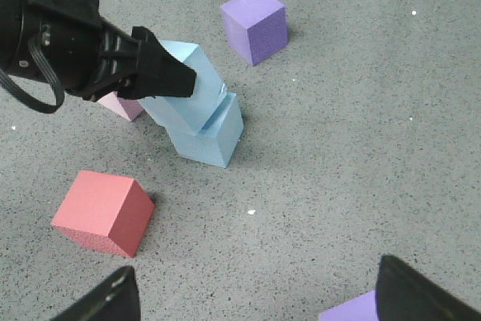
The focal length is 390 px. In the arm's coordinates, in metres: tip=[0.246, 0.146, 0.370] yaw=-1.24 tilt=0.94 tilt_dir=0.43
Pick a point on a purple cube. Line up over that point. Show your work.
Purple cube: at (254, 23)
Spot straight below the gripper: below the picture
Gap right in the picture ≈ -0.025 m
Gap up in the picture ≈ 0.383 m
Picture right, in the arm's axes = (cos(yaw), sin(yaw)) = (cos(-1.24), sin(-1.24)) = (0.325, -0.946)
Picture up, in the arm's axes = (-sin(yaw), cos(yaw)) = (0.946, 0.325)
Move = gap right * picture right + gap up * picture up = -0.025 * (0.325, -0.946) + 0.383 * (0.946, 0.325) = (0.354, 0.148) m
Goal = tip + move = (0.246, 0.146) + (0.354, 0.148) = (0.600, 0.294) m
Distance to move = sqrt(0.354^2 + 0.148^2) = 0.384 m
Lined up to begin with (within 0.02 m)? 0.384 >= 0.02, so no
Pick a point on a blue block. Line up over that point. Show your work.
Blue block: at (210, 147)
Spot straight below the gripper: below the picture
Gap right in the picture ≈ -0.080 m
Gap up in the picture ≈ 0.223 m
Picture right, in the arm's axes = (cos(yaw), sin(yaw)) = (cos(-1.24), sin(-1.24)) = (0.325, -0.946)
Picture up, in the arm's axes = (-sin(yaw), cos(yaw)) = (0.946, 0.325)
Move = gap right * picture right + gap up * picture up = -0.080 * (0.325, -0.946) + 0.223 * (0.946, 0.325) = (0.185, 0.148) m
Goal = tip + move = (0.246, 0.146) + (0.185, 0.148) = (0.431, 0.294) m
Distance to move = sqrt(0.185^2 + 0.148^2) = 0.237 m
Lined up to begin with (within 0.02 m)? 0.237 >= 0.02, so no
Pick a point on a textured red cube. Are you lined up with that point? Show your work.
Textured red cube: at (104, 214)
Spot straight below the gripper: below the picture
Gap right in the picture ≈ -0.171 m
Gap up in the picture ≈ 0.140 m
Picture right, in the arm's axes = (cos(yaw), sin(yaw)) = (cos(-1.24), sin(-1.24)) = (0.325, -0.946)
Picture up, in the arm's axes = (-sin(yaw), cos(yaw)) = (0.946, 0.325)
Move = gap right * picture right + gap up * picture up = -0.171 * (0.325, -0.946) + 0.140 * (0.946, 0.325) = (0.077, 0.207) m
Goal = tip + move = (0.246, 0.146) + (0.077, 0.207) = (0.323, 0.353) m
Distance to move = sqrt(0.077^2 + 0.207^2) = 0.221 m
Lined up (within 0.02 m)? 0.221 >= 0.02, so no
